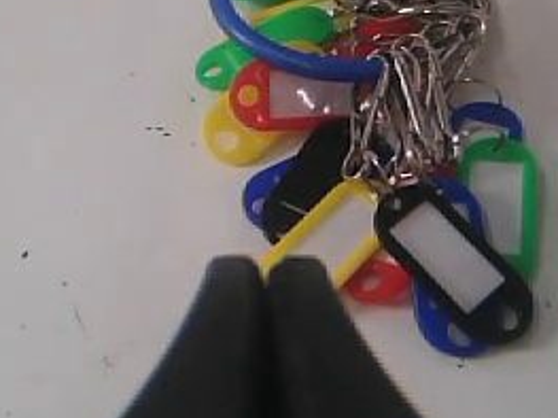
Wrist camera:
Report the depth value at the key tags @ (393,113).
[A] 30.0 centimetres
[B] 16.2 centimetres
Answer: [A] 30.0 centimetres
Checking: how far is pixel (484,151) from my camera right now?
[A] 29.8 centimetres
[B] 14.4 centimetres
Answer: [A] 29.8 centimetres
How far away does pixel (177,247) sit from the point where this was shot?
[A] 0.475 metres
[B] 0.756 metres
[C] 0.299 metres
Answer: [C] 0.299 metres
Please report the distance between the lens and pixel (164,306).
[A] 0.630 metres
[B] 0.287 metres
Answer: [B] 0.287 metres
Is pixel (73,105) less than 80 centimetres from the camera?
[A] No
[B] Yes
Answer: [B] Yes
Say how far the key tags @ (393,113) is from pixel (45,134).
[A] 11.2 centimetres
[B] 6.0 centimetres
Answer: [A] 11.2 centimetres
